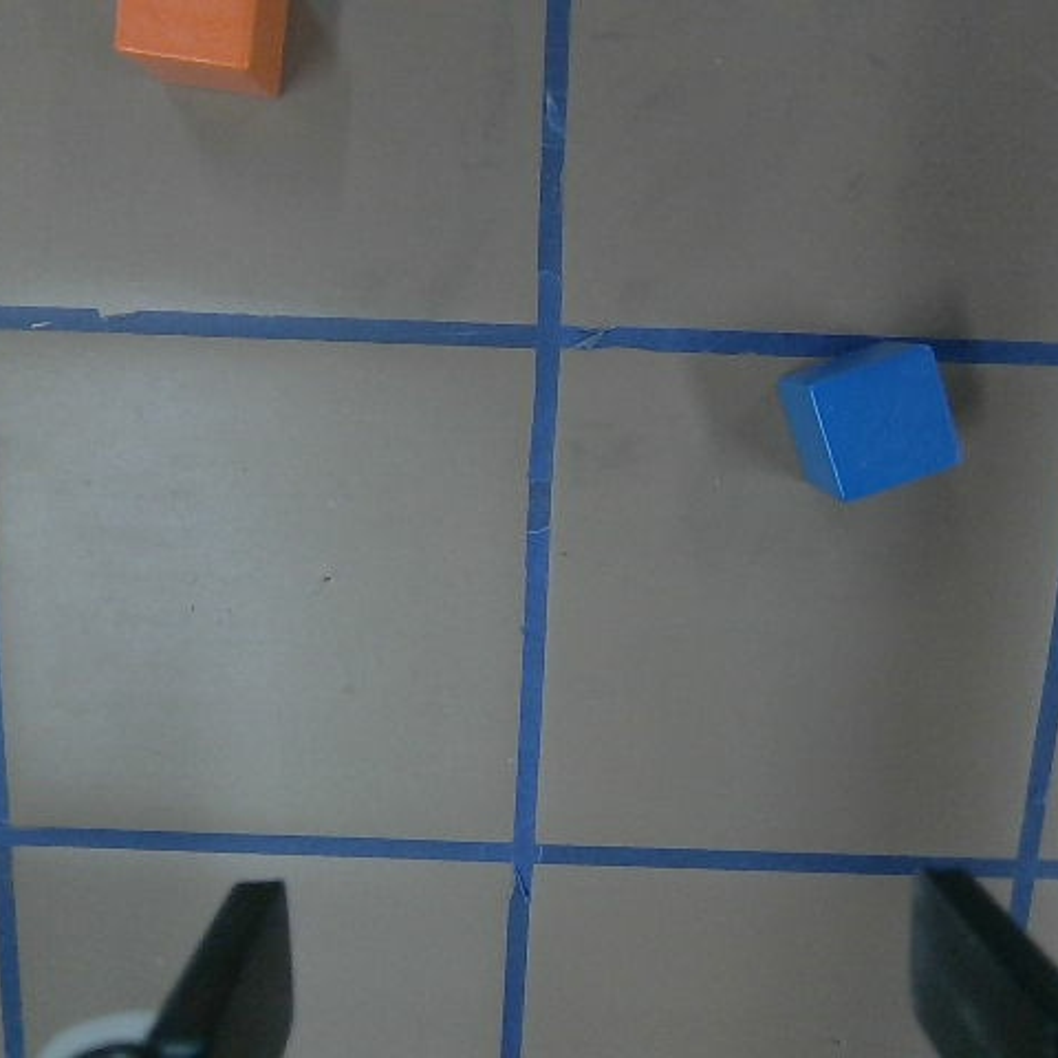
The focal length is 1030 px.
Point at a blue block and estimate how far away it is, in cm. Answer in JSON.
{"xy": [869, 413], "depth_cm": 39.1}
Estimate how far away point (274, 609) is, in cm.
45.7
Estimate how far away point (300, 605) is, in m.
0.456
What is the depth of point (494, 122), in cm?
41.7
